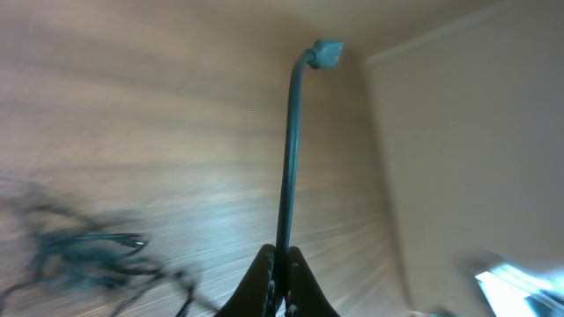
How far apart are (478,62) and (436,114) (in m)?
0.15

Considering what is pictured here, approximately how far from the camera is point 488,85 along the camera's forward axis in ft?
2.29

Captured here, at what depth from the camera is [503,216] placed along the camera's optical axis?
0.69 metres

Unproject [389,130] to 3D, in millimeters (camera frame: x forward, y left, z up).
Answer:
(847, -316, 85)

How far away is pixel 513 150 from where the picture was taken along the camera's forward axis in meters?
0.68

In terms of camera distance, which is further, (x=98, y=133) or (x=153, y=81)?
(x=153, y=81)

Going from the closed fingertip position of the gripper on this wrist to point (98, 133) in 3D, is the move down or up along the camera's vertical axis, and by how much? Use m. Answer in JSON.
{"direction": "up", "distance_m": 0.061}

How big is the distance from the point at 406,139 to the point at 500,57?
0.29 metres

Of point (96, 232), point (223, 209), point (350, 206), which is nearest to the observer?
point (96, 232)

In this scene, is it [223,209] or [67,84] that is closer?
[67,84]

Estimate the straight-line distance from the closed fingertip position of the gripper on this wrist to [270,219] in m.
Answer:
0.37

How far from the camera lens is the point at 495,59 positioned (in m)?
0.69

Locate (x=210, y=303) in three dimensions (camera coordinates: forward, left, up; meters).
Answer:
(0.356, 0.091, -0.180)

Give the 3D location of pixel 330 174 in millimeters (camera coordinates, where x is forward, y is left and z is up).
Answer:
(623, -103, -34)

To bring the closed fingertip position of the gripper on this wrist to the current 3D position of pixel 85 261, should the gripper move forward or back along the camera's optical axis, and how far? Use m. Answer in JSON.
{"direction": "forward", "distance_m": 0.172}

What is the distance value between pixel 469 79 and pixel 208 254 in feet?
2.46

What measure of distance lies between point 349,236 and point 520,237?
41.9 cm

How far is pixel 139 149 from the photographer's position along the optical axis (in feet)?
1.07

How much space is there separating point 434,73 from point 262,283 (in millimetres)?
858

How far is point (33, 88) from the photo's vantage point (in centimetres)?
26.2

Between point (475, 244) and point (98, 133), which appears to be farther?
point (475, 244)

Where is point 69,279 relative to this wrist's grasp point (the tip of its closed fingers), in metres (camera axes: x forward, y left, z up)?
(0.160, 0.192, -0.075)

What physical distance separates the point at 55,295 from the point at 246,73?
0.38 m

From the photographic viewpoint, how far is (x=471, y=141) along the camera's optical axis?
0.72m

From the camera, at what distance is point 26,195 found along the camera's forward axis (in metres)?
0.24

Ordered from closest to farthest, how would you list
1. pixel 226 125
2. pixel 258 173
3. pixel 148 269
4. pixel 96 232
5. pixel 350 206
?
pixel 96 232, pixel 148 269, pixel 226 125, pixel 258 173, pixel 350 206

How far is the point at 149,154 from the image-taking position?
13.08 inches
